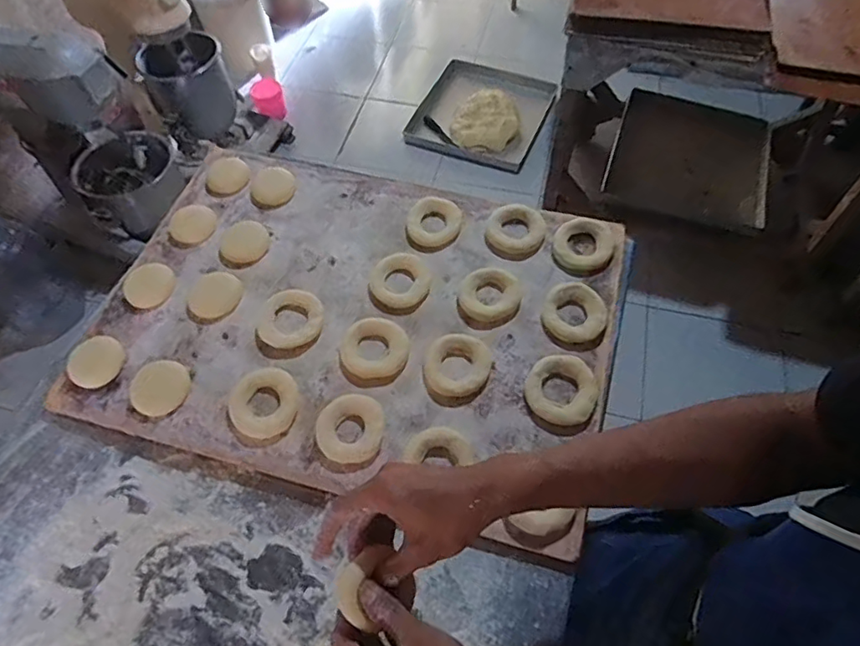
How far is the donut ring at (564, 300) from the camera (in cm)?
64.8
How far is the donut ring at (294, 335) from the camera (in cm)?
65.4
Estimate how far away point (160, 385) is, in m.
0.614
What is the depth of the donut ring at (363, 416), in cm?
58.7
